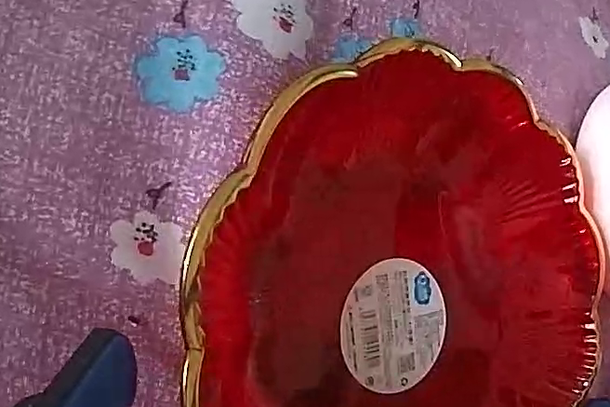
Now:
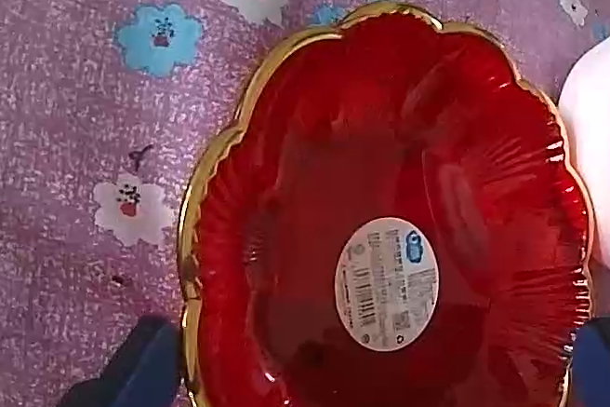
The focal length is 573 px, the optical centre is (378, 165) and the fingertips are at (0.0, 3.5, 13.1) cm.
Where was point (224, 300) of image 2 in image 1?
[227, 343]
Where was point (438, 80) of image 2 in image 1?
[455, 119]
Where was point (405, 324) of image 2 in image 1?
[410, 366]
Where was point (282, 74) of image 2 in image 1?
[295, 112]
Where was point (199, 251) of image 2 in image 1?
[201, 294]
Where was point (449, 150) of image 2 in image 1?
[463, 190]
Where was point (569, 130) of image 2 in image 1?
[585, 170]
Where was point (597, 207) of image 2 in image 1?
out of view
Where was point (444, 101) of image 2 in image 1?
[460, 140]
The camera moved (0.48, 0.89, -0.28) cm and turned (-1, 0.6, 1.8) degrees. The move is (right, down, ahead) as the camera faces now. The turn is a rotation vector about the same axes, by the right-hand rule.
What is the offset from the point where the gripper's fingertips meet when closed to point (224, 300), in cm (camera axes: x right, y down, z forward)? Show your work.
In image 1: (227, 343)
Lens distortion: too large to triangulate
Estimated depth: about 12.9 cm
Right of the camera: about -3.6 cm
Down from the camera: about 3.2 cm
From the fingertips = (right, down, depth) - fingertips = (-3.6, 3.2, 12.9) - (0.0, 3.5, 13.1) = (-3.6, -0.3, -0.2) cm
Would closing now pinch that exact spot? maybe
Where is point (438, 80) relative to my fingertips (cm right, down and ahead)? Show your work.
In image 1: (455, 119)
Lens distortion: small
Corrected for the turn = (455, 119) rotated by (1, -0.6, -1.8) degrees = (447, 107)
Disparity in y = 107 - 80 = 27 px
Pixels from centre = 107 - 165 = -58 px
Depth = (focal length * move down - pixels from centre * move ahead) / disparity = (573 * 0.89 - (-58) * (-0.28)) / 27 = (509.97 - 16.24) / 27 = 493.73 / 27 = 18.3 cm
Right of the camera = (x - centre x) * depth / focal length = (438 - 378) * 18.3 / 573 = 1.9 cm
Down from the camera = (y - centre y) * depth / focal length = (80 - 165) * 18.3 / 573 = -2.7 cm
From the fingertips = (right, down, depth) - fingertips = (1.9, -2.7, 18.3) - (0.0, 3.5, 13.1) = (1.9, -6.2, 5.2) cm
Would closing now pinch that exact spot? no
